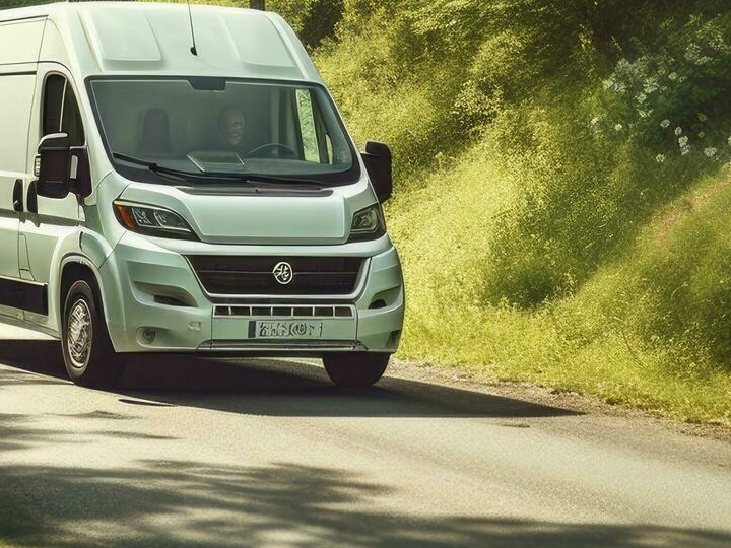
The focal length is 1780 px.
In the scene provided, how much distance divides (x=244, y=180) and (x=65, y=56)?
73.1 inches

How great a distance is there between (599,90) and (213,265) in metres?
9.71

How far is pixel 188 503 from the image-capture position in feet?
28.6

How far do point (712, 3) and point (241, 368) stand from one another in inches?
342

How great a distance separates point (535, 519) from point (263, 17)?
6.97m

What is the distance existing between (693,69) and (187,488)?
39.2ft

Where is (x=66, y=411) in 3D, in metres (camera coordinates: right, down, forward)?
(-2.00, 0.93, 11.80)

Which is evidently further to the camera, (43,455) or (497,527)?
(43,455)

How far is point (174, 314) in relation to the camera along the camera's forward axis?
12310mm

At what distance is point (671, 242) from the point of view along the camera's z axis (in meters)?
16.8

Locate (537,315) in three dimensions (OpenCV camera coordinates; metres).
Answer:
(1.58, 0.38, 16.99)

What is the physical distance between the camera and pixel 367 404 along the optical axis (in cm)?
1260

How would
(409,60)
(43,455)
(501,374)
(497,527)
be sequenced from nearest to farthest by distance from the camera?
1. (497,527)
2. (43,455)
3. (501,374)
4. (409,60)

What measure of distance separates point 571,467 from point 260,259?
3277 millimetres

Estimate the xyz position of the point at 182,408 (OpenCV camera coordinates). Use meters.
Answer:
(-1.25, 0.92, 12.12)

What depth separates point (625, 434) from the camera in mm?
11488

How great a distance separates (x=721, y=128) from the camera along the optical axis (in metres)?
19.4

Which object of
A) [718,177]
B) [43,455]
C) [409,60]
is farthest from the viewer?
[409,60]

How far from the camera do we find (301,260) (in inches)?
498

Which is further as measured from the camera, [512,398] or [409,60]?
[409,60]

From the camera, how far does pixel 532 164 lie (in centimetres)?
2107

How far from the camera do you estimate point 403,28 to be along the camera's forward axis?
25.9 m
